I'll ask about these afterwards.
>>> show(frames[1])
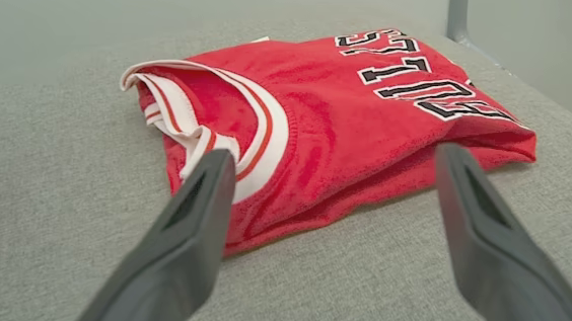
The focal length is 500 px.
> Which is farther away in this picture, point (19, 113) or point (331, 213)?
Point (19, 113).
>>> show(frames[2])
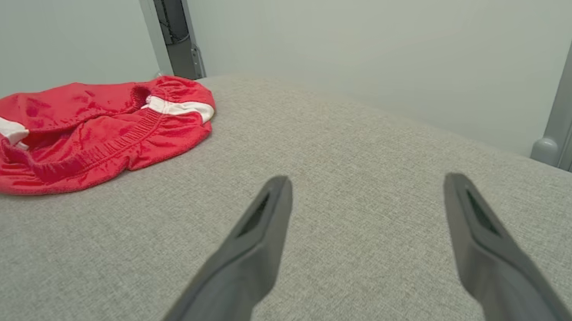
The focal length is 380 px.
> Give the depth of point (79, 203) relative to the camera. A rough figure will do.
33 cm.
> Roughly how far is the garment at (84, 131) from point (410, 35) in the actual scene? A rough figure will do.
54 cm.
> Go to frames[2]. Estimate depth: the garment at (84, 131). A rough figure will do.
41 cm.
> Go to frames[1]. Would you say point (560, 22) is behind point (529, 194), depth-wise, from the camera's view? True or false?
True.
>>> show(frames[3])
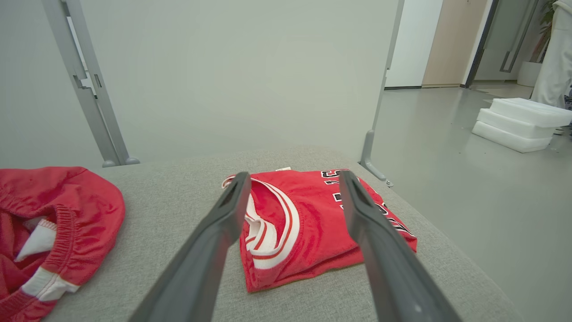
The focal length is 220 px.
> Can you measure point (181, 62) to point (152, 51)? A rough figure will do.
8 cm.
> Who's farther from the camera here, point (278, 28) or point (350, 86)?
Point (350, 86).
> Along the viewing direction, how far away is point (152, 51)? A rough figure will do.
61 cm.
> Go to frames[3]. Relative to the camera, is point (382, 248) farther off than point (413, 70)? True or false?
False.
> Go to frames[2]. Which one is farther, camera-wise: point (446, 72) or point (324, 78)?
Point (324, 78).
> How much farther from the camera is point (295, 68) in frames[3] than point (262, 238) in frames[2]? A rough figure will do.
68 cm.
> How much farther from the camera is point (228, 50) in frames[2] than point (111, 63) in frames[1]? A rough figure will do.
66 cm.
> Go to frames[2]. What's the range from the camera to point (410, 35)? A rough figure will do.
67 cm.
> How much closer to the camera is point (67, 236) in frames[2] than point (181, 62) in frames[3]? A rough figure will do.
35 cm.
